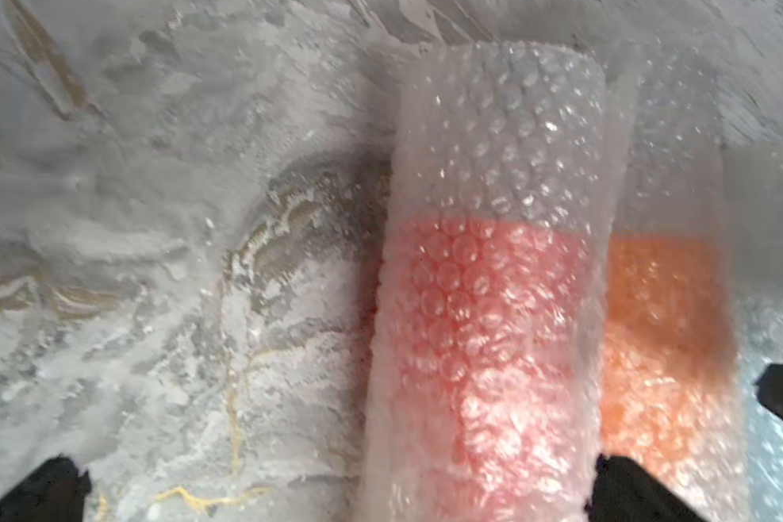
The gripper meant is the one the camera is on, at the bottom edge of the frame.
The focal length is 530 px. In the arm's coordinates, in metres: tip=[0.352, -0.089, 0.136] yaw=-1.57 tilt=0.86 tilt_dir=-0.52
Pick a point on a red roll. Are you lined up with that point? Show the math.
Red roll: at (492, 319)
Going straight down, the gripper lands at: (177, 412)
Error right in the picture ~ 0.089 m
Error up in the picture ~ 0.032 m
Picture right, in the arm's axes = (cos(yaw), sin(yaw)) = (cos(-1.57), sin(-1.57)) = (0.001, -1.000)
Picture up, in the arm's axes = (-sin(yaw), cos(yaw)) = (1.000, 0.001)
Move = error right * picture right + error up * picture up = 0.089 * (0.001, -1.000) + 0.032 * (1.000, 0.001) = (0.032, -0.089) m
New position = tip + move = (0.352, -0.089) + (0.032, -0.089) = (0.384, -0.178) m
Distance to move = sqrt(0.032**2 + (-0.089)**2) = 0.095 m
Lined up (within 0.02 m)? 0.095 >= 0.02, so no
